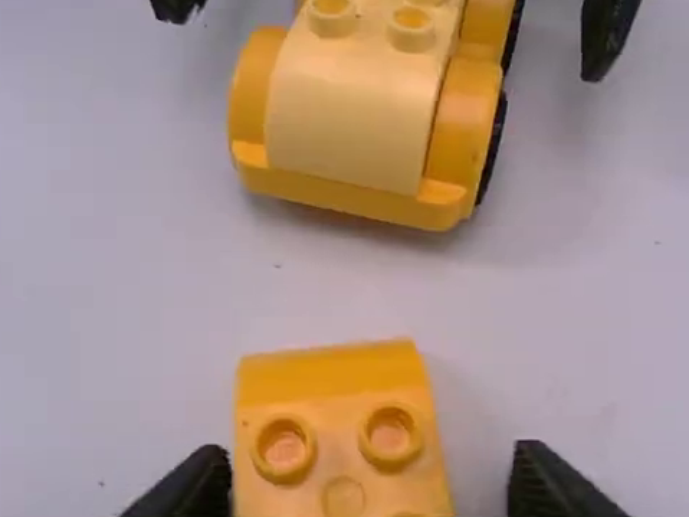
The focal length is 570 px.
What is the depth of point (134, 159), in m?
0.143
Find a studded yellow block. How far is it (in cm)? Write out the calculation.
Location: (343, 503)
Edge pixels: (234, 478), (444, 474)
Size in the image = √((444 − 234)² + (478 − 474)²) = 210 px
Actual size ≈ 3.1 cm
Depth = focal length × actual size / size in the image = 570 × 3.1 / 210 = 8.4 cm
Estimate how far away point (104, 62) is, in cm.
16.3
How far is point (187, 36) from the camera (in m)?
0.170
